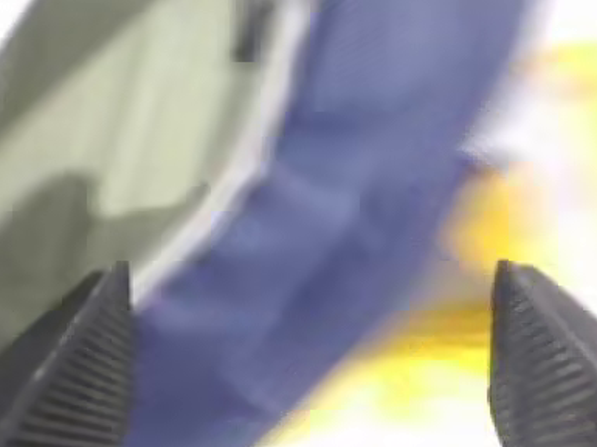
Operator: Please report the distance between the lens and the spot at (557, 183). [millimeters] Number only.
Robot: 211
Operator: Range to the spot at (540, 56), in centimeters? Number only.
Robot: 21.6
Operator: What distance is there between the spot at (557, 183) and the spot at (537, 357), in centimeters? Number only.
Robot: 12.3
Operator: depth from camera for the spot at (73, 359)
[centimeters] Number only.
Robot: 9.6
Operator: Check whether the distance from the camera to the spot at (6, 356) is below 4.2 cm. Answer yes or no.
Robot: no
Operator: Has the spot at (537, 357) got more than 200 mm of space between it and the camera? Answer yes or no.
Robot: no
